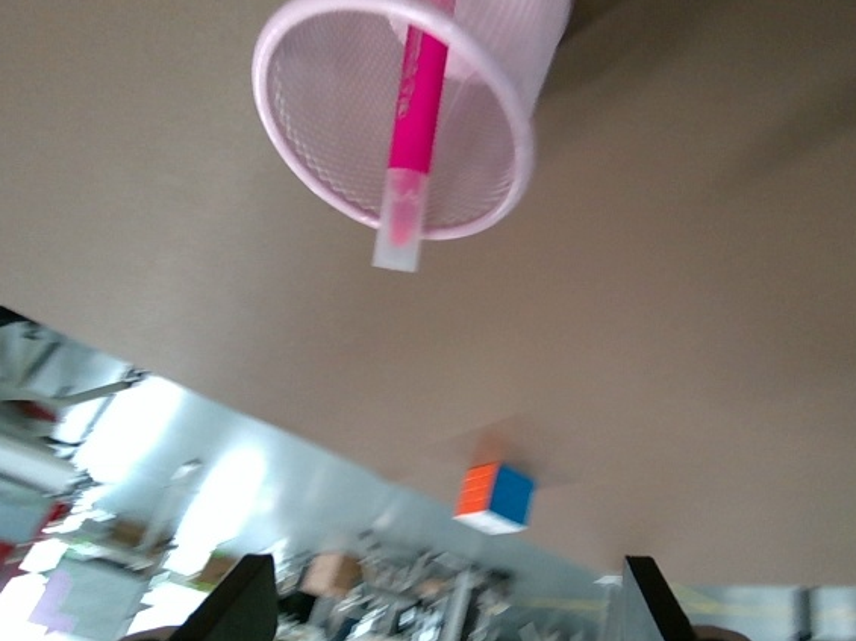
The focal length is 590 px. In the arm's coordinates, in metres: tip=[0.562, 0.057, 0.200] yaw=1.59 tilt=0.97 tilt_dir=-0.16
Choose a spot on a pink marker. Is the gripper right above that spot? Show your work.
Pink marker: pixel (426, 55)
Going straight down, the gripper lands at: (573, 102)
Offset right in the picture ≈ -0.041 m
Offset up in the picture ≈ 0.063 m
Picture right, in the arm's axes = (cos(yaw), sin(yaw)) = (cos(1.59), sin(1.59)) = (-0.019, 1.000)
Picture up, in the arm's axes = (-sin(yaw), cos(yaw)) = (-1.000, -0.019)
Move = offset right × picture right + offset up × picture up = -0.041 × (-0.019, 1.000) + 0.063 × (-1.000, -0.019) = (-0.062, -0.042) m
New position = tip + move = (0.562, 0.057) + (-0.062, -0.042) = (0.500, 0.015) m
Length of the move = √((-0.062)² + (-0.042)²) = 0.075 m
Lined up (within 0.02 m)? 0.075 ≥ 0.02, so no
